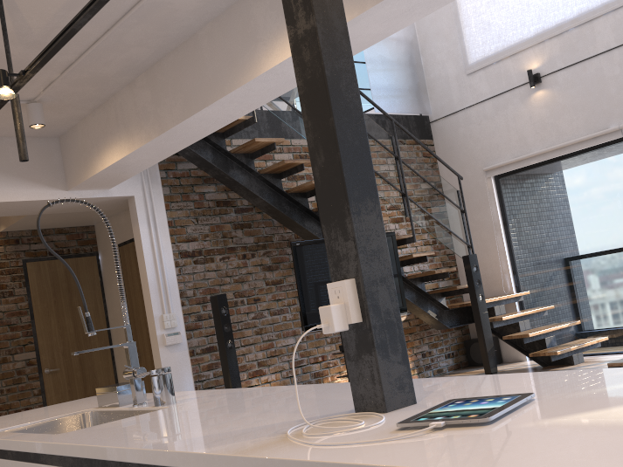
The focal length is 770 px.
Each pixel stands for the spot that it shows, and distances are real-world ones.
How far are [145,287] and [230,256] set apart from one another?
88 cm

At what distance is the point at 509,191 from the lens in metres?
8.45

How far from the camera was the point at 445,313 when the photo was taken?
8027 millimetres

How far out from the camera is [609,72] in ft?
24.4

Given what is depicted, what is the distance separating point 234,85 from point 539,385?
3.04 metres

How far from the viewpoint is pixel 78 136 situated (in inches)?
235

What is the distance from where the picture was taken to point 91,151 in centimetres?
580

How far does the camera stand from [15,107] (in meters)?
3.39

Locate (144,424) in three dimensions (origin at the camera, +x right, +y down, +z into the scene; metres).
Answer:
(-0.48, 0.55, 2.22)

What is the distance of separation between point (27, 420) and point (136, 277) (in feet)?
14.5

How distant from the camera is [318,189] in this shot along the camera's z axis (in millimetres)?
1756

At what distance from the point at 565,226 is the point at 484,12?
2476 mm

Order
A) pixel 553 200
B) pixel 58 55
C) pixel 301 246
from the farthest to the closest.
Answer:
pixel 553 200
pixel 301 246
pixel 58 55

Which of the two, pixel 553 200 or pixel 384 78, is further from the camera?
pixel 384 78

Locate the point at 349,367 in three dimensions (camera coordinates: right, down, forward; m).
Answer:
(0.09, 0.30, 1.72)

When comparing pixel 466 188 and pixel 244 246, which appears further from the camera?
pixel 466 188

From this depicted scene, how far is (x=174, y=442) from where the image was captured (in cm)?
174

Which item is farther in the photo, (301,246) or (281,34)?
(301,246)

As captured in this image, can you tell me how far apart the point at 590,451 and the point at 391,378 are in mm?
689

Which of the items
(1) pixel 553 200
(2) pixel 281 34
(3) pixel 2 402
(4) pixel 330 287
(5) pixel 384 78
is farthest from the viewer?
(5) pixel 384 78

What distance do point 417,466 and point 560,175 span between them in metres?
7.35

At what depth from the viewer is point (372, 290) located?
168cm

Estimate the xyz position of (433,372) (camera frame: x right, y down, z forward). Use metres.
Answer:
(1.33, 1.52, 8.43)
